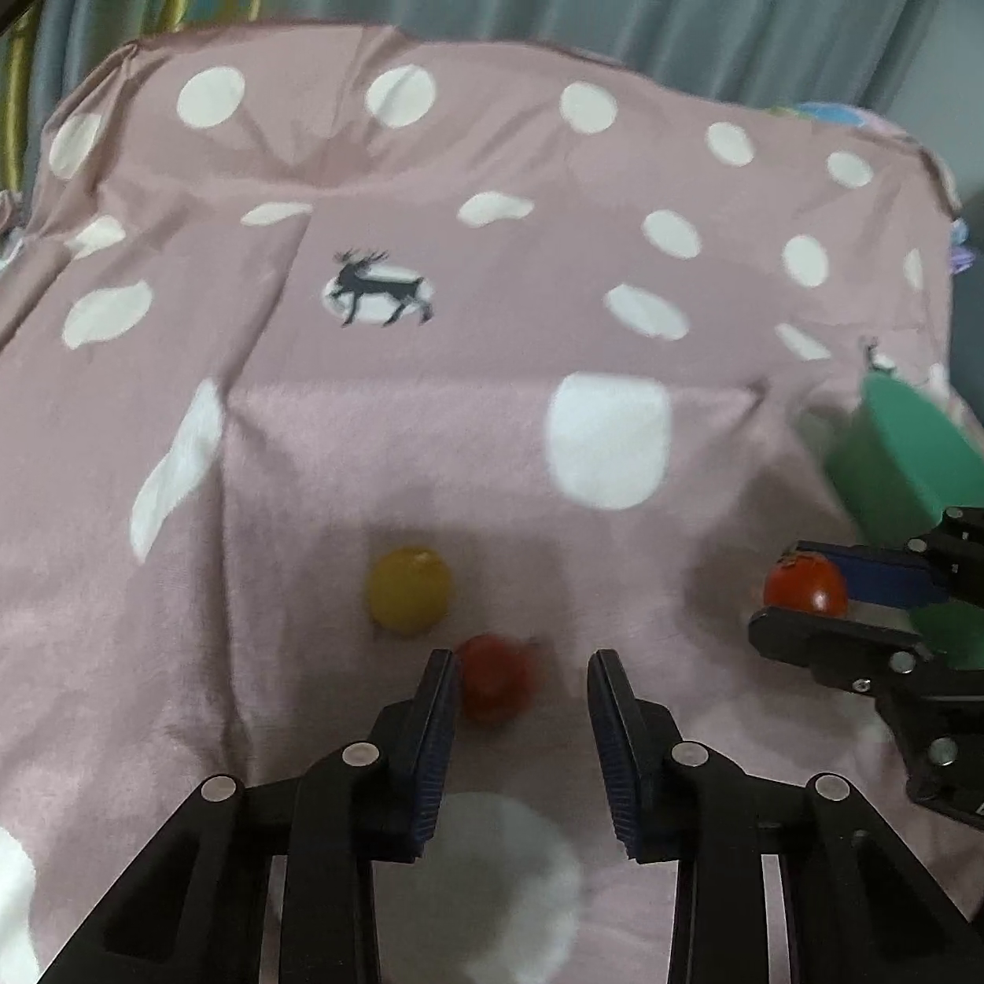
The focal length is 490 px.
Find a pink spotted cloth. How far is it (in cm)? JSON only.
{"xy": [185, 484], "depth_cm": 12.6}
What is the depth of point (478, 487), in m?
0.187
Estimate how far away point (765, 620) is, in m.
0.125
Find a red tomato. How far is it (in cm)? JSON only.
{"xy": [805, 580], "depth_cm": 12.7}
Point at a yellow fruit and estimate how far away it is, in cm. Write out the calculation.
Location: (408, 584)
Edges: (409, 547), (409, 635)
Apparent size = 635 - 547 = 88 px
Actual size ~ 2.8 cm
Distance from the camera = focal length * actual size / apparent size = 490 * 2.8 / 88 = 15.6 cm
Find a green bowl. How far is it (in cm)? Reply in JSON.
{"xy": [902, 463], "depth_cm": 17.1}
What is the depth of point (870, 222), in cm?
42.2
